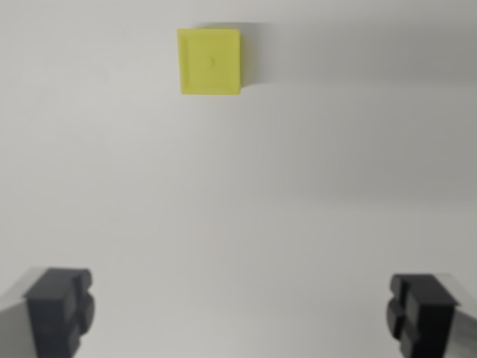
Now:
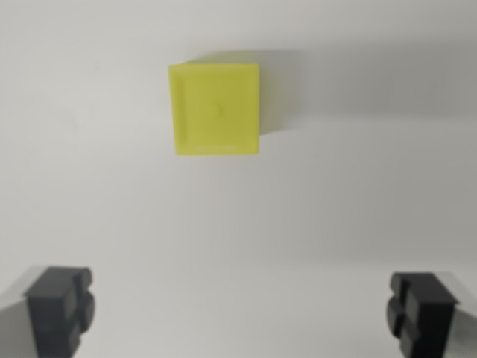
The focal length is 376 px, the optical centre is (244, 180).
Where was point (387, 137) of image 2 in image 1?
[338, 89]
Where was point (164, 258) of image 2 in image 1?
[172, 182]
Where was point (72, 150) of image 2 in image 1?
[105, 96]
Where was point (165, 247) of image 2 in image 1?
[172, 174]
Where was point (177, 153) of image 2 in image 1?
[183, 92]
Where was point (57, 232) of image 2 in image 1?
[92, 160]
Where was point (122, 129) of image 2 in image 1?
[142, 80]
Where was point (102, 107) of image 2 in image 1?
[128, 64]
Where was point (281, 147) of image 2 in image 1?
[259, 96]
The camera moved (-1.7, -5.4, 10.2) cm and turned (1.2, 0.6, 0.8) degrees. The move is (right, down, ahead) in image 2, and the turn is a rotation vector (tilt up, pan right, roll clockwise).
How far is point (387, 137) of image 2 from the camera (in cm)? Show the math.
In image 1: (338, 89)
Lens distortion: small
With the camera's turn undone = (338, 89) rotated by (-1.2, -0.6, -0.8) degrees = (332, 96)
Disparity in x = 332 − 387 = -55 px
Pixels from centre = 332 − 244 = 88 px
Depth = (focal length × move right − pixels from centre × move ahead) ÷ disparity = (376 × (-1.7) − 88 × 10.2) ÷ (-55) = (-639.2 − 897.6) ÷ (-55) = -1536.8 ÷ (-55) = 27.9 cm
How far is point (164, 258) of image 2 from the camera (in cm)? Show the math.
In image 1: (172, 182)
Lens distortion: small
With the camera's turn undone = (172, 182) rotated by (-1.2, -0.6, -0.8) degrees = (168, 191)
Disparity in y = 191 − 258 = -67 px
Pixels from centre = 191 − 180 = 11 px
Depth = (focal length × move down − pixels from centre × move ahead) ÷ disparity = (376 × (-5.4) − 11 × 10.2) ÷ (-67) = (-2030.4 − 112.2) ÷ (-67) = -2142.6 ÷ (-67) = 32.0 cm
